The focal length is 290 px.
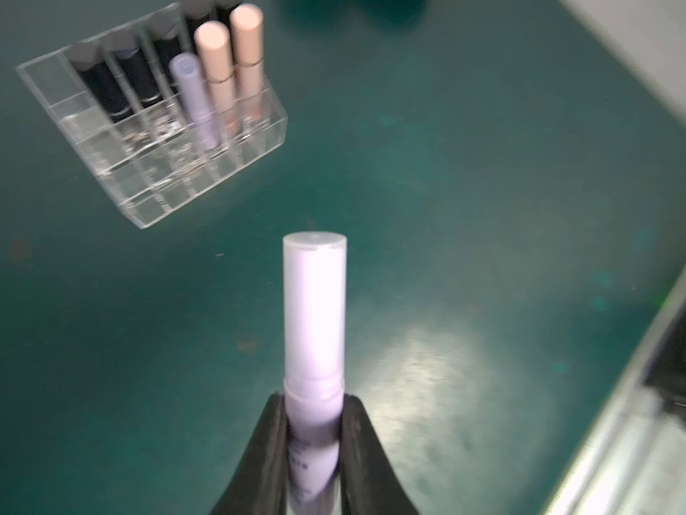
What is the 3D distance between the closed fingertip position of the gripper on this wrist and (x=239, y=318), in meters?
0.153

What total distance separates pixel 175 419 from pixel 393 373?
17.4cm

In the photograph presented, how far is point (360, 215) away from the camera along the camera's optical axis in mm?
280

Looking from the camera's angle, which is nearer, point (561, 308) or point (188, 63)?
point (188, 63)

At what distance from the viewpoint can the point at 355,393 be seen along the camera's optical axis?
24.3cm

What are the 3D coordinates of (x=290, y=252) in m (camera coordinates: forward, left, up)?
(0.070, 0.013, 0.001)

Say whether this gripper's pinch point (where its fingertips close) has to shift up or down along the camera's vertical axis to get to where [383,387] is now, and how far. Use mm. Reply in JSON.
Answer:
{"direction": "down", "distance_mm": 54}

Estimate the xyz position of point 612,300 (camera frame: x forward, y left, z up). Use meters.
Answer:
(0.337, -0.284, -0.042)

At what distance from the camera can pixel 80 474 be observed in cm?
18.1

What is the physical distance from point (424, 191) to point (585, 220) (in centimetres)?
19.8

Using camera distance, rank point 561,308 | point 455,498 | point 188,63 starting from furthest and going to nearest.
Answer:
point 561,308 > point 455,498 > point 188,63

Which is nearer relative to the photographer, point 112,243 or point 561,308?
point 112,243

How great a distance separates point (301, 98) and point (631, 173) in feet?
1.365

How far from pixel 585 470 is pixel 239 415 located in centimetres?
30.8

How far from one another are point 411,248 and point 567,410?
20.0 cm

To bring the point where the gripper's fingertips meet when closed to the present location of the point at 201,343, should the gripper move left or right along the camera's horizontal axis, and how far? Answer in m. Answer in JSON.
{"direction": "left", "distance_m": 0.102}

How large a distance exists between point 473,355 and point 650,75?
495mm

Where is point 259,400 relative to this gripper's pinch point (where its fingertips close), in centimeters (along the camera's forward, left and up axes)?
(12.5, 5.6, -5.6)

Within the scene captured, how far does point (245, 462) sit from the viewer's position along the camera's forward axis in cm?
6.5

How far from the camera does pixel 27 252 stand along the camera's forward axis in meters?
0.196

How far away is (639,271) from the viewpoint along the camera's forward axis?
1.170 feet

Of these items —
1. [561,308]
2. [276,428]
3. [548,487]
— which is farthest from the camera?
[561,308]

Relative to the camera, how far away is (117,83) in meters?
0.171

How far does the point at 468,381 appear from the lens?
27.3 centimetres

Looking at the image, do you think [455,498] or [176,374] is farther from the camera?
[455,498]

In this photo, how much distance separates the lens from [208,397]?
0.212m

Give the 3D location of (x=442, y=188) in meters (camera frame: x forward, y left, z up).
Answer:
(0.312, -0.102, 0.069)
